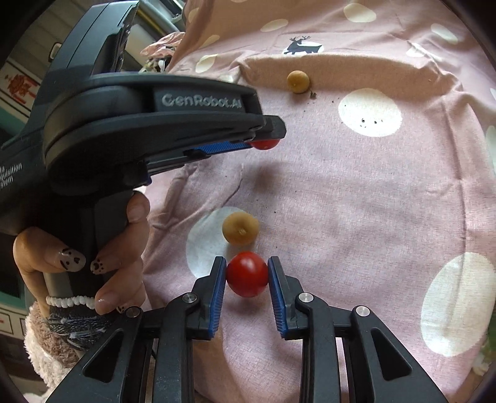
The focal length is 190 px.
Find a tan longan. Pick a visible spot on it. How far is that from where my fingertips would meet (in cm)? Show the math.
Where the fingertips would meet: pixel (249, 265), depth ≈ 12.9 cm
Tan longan: pixel (240, 228), depth ≈ 13.5 cm
Ahead = object depth - fingertip depth = 13.5 - 12.9 = 0.6 cm
Right of the fingertips ≈ -0.6 cm
Down from the fingertips ≈ -2.6 cm
Straight-line distance = sqrt(ahead^2 + right^2 + down^2) = sqrt(0.6^2 + (-0.6)^2 + (-2.6)^2) = 2.7 cm
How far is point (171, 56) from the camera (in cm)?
42.8
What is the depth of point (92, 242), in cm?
6.0
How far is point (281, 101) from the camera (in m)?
0.186
